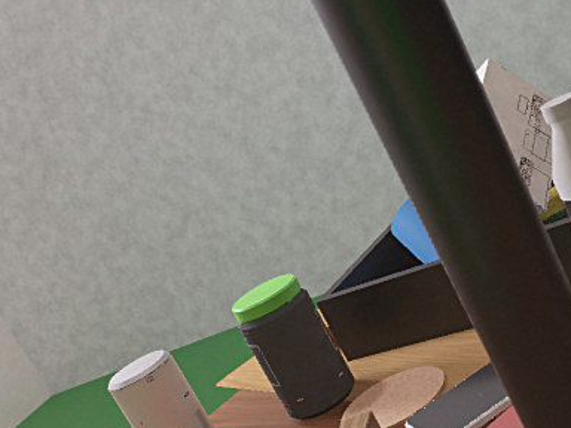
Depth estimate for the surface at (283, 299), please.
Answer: The surface at (283, 299) sits 817 millimeters from the camera.
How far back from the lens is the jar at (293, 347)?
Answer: Relative to the camera, the jar at (293, 347) sits at a depth of 817 millimeters.
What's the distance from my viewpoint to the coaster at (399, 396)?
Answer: Seen from the camera, the coaster at (399, 396) lies at a depth of 773 millimeters.
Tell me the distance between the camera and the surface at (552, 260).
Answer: The estimated depth of the surface at (552, 260) from the camera is 319 millimeters.
